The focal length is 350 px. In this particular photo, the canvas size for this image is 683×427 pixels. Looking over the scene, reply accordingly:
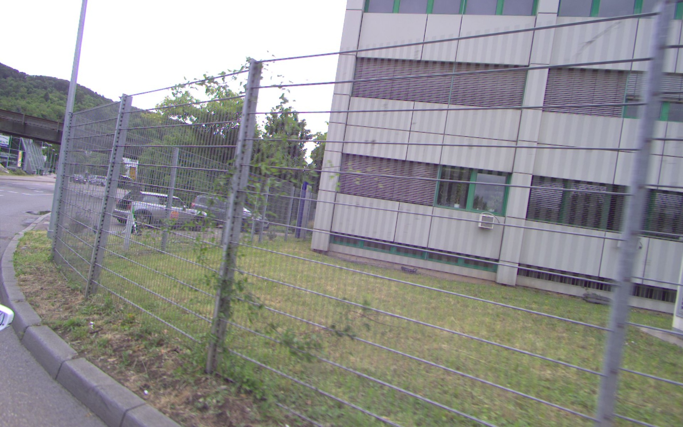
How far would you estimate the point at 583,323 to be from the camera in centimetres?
684

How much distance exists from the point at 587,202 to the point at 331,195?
9.87 meters

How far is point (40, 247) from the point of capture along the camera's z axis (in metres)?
7.40

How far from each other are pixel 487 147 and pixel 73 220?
585 cm

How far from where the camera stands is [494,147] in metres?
1.86

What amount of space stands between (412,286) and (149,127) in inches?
260

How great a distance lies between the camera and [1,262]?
19.5ft

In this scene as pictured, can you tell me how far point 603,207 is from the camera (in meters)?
13.0

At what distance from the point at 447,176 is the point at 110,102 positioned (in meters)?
15.0

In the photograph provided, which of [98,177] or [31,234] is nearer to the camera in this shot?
[98,177]

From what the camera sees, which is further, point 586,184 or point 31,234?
point 586,184

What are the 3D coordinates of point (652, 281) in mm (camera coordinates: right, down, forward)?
(1335, 245, 1515)

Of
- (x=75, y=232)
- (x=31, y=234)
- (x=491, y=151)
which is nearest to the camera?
(x=491, y=151)

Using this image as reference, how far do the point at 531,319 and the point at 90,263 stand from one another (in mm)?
8198

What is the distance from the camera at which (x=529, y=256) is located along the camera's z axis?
13.3m

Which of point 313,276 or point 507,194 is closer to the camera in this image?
point 313,276

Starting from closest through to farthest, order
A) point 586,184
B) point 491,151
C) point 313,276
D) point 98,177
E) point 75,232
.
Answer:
point 491,151 → point 98,177 → point 75,232 → point 313,276 → point 586,184

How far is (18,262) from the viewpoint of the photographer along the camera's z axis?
591 cm

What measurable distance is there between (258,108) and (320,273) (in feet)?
19.4

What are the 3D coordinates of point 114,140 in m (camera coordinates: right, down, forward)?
(-2.77, -0.97, 4.26)

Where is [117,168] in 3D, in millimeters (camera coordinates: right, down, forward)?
(-2766, -641, 4310)

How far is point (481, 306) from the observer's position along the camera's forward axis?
24.5 feet

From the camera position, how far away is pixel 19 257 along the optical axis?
6.34 metres
